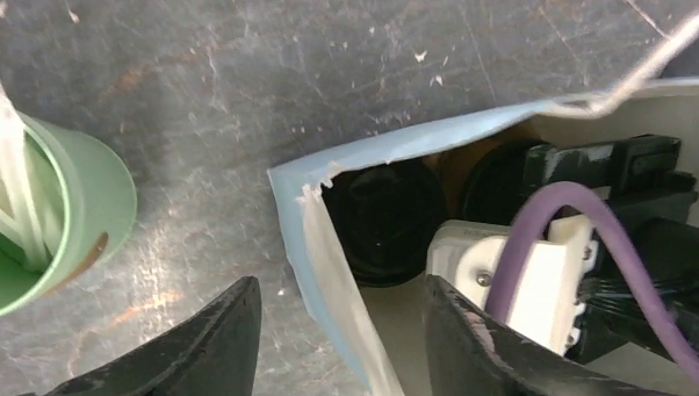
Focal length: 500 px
Judging by eye, point (208, 260) is 392mm from the camera.
Judging by eye, point (213, 387) is 94mm from the camera.
Judging by eye, point (612, 286) is 203mm from the camera.
Judging by eye, point (605, 60) is 469mm from the camera.
